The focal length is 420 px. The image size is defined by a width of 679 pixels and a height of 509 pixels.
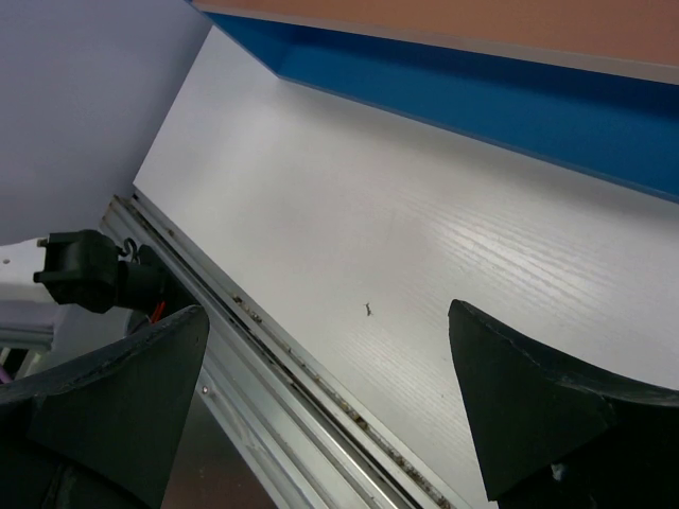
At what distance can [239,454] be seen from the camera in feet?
1.404

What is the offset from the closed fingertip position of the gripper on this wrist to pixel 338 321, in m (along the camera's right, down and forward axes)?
(0.003, 0.042, 0.249)

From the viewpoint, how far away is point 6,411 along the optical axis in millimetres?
61

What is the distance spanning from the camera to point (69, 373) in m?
0.085

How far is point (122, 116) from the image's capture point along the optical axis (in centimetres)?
72.4

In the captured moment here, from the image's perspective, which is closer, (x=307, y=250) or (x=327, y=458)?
(x=327, y=458)

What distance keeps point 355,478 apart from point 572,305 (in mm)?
219

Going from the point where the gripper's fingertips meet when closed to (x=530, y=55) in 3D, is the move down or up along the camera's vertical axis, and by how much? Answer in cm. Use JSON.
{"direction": "up", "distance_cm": 11.8}

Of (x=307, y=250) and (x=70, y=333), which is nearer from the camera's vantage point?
(x=307, y=250)

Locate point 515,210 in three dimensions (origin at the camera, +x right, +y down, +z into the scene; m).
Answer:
(0.135, -0.037, 0.325)

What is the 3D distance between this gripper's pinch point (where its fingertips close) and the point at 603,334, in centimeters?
21.5

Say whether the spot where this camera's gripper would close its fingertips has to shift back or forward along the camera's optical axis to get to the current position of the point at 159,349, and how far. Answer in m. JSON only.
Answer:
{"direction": "back", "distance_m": 0.040}

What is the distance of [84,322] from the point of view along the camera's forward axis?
707 mm

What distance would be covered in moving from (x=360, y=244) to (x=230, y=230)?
0.205m

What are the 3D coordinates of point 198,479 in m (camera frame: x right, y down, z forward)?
(-0.155, 0.242, 0.451)

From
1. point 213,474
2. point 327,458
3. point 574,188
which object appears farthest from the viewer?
point 213,474

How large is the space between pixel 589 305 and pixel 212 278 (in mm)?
419

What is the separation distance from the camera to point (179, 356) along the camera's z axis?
0.123 meters

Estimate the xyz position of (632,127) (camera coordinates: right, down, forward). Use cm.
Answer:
(19.7, -8.8, 28.0)

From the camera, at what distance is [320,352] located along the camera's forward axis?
1.315ft

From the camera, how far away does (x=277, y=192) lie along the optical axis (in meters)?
0.499

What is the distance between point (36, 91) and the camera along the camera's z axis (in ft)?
2.082

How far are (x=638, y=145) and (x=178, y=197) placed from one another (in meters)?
0.569

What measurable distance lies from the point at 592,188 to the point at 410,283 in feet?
0.509

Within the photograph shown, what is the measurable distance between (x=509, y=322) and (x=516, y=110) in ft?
0.558

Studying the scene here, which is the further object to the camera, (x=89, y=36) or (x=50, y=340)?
(x=50, y=340)

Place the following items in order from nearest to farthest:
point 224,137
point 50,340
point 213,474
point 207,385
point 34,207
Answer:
point 213,474, point 207,385, point 224,137, point 34,207, point 50,340
